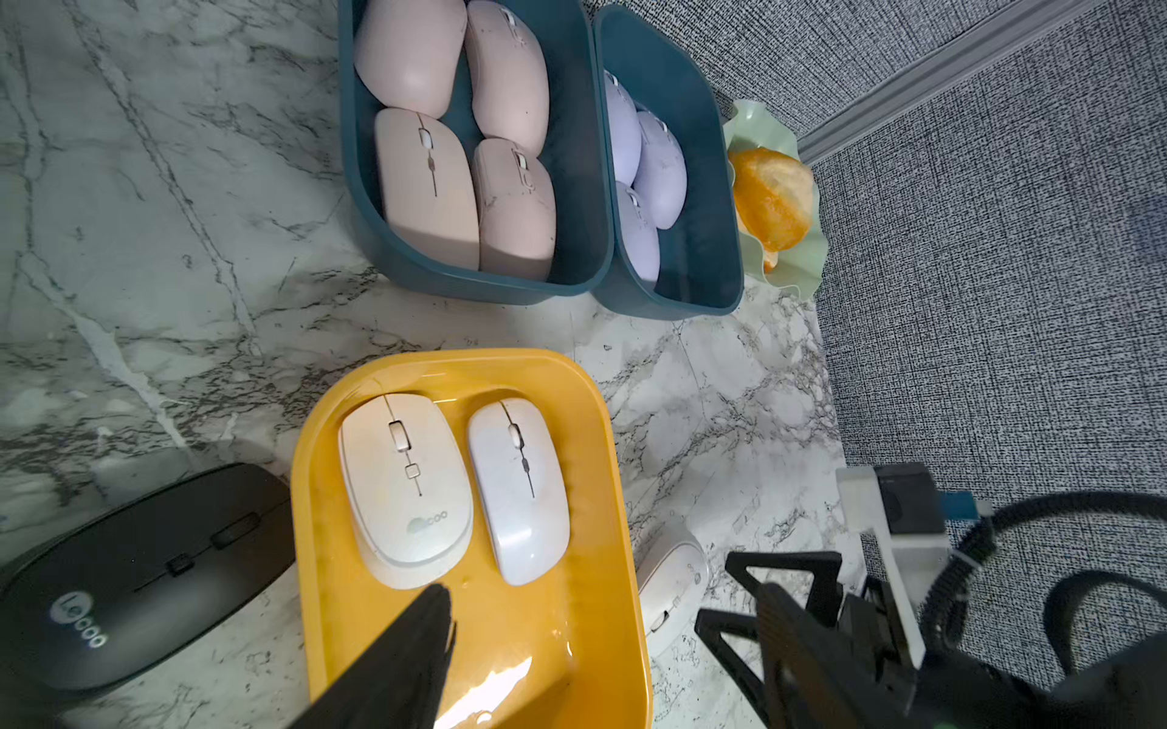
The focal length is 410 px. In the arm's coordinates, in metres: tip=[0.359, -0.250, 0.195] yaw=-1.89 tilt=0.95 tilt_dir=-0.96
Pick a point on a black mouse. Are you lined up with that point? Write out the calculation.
Black mouse: pixel (115, 593)
Where the gripper would land if lowered straight down: (409, 538)
Offset right in the image ≈ -0.097 m
Offset up in the image ≈ -0.010 m
Image right, in the arm's axes = (cos(yaw), sin(yaw)) = (cos(-1.89), sin(-1.89)) = (-0.314, -0.949)
Image up, in the arm's axes = (-sin(yaw), cos(yaw)) = (0.949, -0.314)
Move = offset right · image right + offset up · image up = -0.097 · (-0.314, -0.949) + (-0.010) · (0.949, -0.314) = (0.021, 0.095) m
Goal = tip + move = (0.359, -0.250) + (0.021, 0.095) = (0.380, -0.155) m
Length of the move = √(0.021² + 0.095²) = 0.097 m
Lined up (within 0.02 m)? 0.097 ≥ 0.02, so no
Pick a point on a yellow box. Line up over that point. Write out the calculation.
Yellow box: pixel (549, 664)
Where the gripper would land if lowered straight down: (409, 538)
Offset right in the image ≈ 0.106 m
Offset up in the image ≈ -0.085 m
Image right, in the arm's axes = (cos(yaw), sin(yaw)) = (cos(-1.89), sin(-1.89)) = (-0.314, -0.949)
Image up, in the arm's axes = (-sin(yaw), cos(yaw)) = (0.949, -0.314)
Move = offset right · image right + offset up · image up = 0.106 · (-0.314, -0.949) + (-0.085) · (0.949, -0.314) = (-0.114, -0.074) m
Goal = tip + move = (0.359, -0.250) + (-0.114, -0.074) = (0.245, -0.324) m
Length of the move = √((-0.114)² + (-0.074)²) = 0.136 m
Lined up before the move (within 0.02 m)? 0.136 ≥ 0.02, so no
